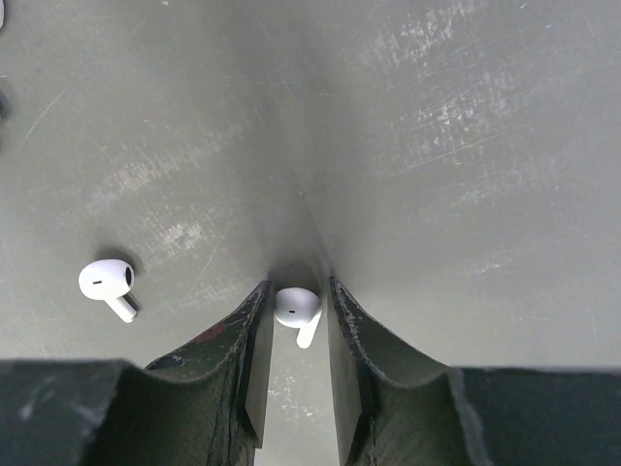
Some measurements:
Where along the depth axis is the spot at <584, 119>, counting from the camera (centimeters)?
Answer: 11.5 centimeters
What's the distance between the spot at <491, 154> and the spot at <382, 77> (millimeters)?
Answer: 43 millimeters
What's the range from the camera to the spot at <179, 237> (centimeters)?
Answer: 14.2 centimeters
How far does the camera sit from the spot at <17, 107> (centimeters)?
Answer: 12.0 centimeters
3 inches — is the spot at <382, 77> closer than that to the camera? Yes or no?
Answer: no
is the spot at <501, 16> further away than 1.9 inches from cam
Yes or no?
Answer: yes
